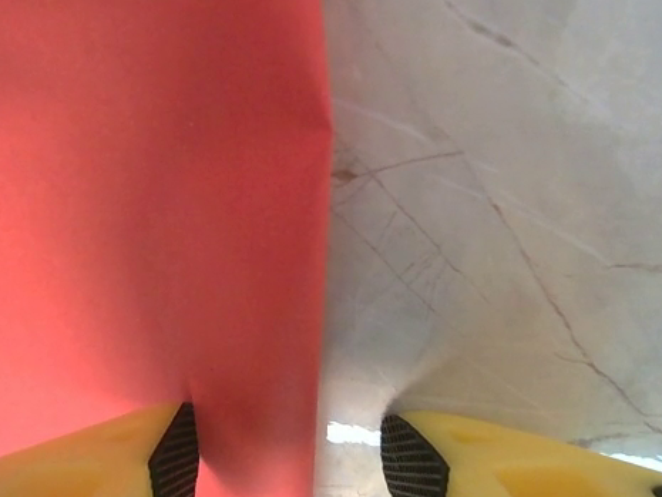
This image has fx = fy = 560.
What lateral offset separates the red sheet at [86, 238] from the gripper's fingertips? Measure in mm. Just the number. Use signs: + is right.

-32

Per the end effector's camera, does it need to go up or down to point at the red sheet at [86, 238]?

up

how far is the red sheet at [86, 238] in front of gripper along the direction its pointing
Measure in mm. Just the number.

6

